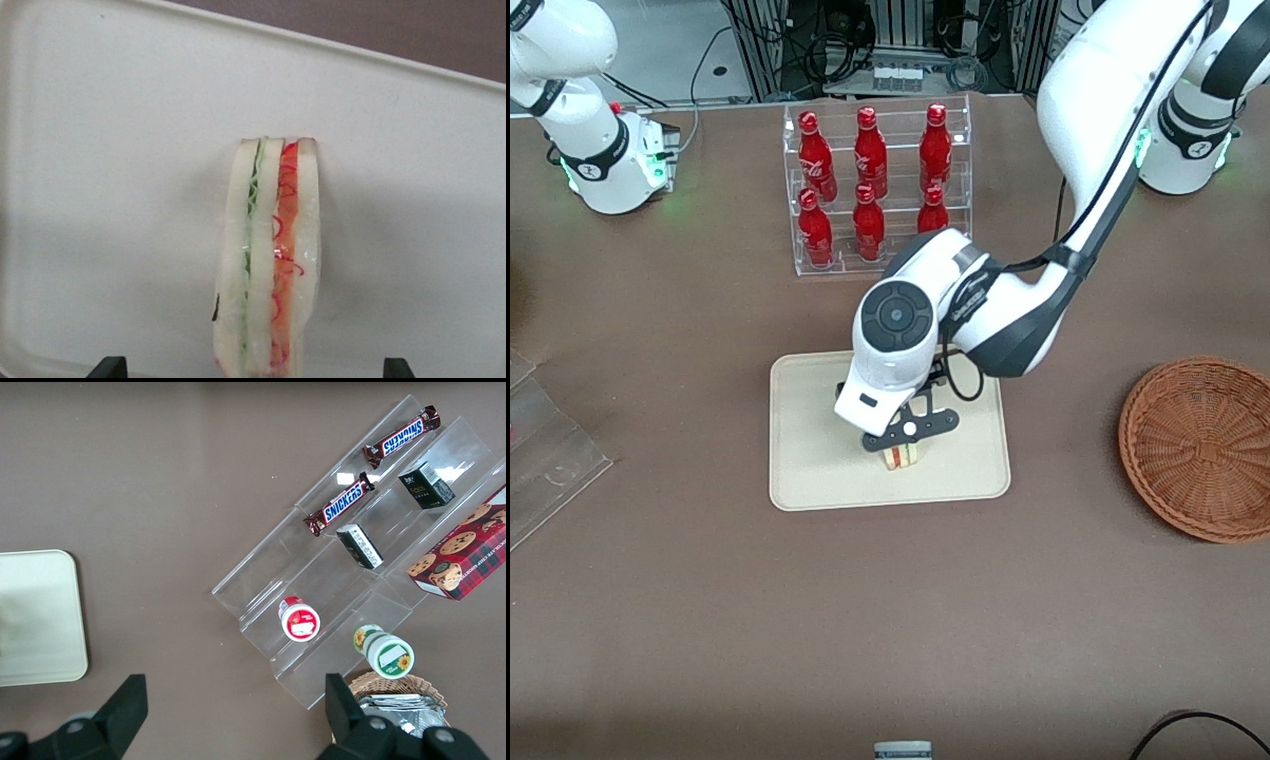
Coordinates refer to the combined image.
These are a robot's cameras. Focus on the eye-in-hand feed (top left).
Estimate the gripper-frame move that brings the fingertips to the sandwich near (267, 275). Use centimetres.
right by 0.1 cm / up by 1.8 cm / forward by 5.8 cm
